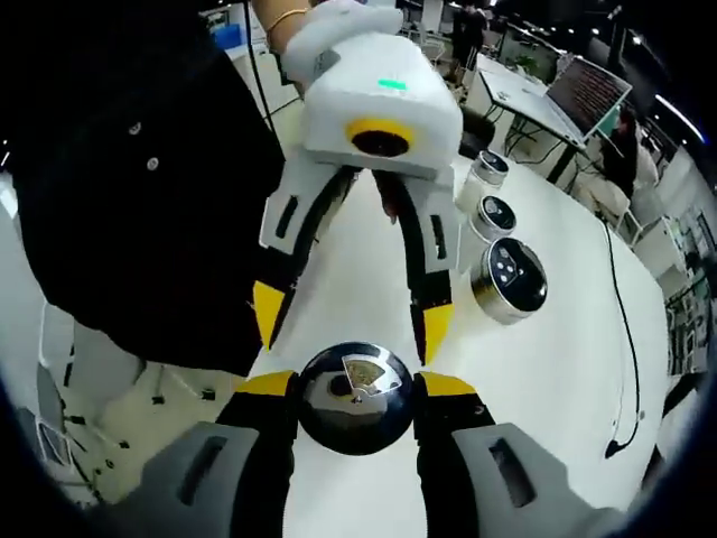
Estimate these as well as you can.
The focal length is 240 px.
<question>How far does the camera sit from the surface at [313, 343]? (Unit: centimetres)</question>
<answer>21.7cm</answer>
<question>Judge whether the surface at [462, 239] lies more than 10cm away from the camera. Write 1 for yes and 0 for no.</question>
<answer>1</answer>
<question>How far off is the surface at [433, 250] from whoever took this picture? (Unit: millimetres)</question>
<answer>133mm</answer>
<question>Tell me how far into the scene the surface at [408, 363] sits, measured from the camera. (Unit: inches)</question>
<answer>8.3in</answer>
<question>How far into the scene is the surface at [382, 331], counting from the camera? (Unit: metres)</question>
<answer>0.226m</answer>
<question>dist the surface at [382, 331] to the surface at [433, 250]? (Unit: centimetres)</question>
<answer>11.9cm</answer>
